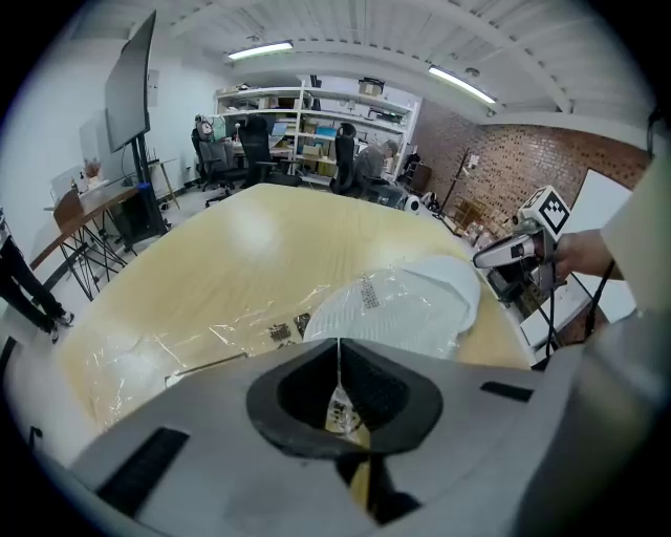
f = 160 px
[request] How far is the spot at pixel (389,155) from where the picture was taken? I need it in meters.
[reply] 1.688 meters
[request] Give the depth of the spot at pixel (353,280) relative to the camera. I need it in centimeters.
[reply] 19.9 centimeters
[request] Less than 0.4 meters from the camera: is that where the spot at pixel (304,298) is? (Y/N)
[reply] Y
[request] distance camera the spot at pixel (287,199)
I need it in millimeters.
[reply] 377 millimeters
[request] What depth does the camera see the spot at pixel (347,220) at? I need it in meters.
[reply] 0.335 meters
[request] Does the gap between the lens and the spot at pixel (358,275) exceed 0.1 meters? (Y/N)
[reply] Y
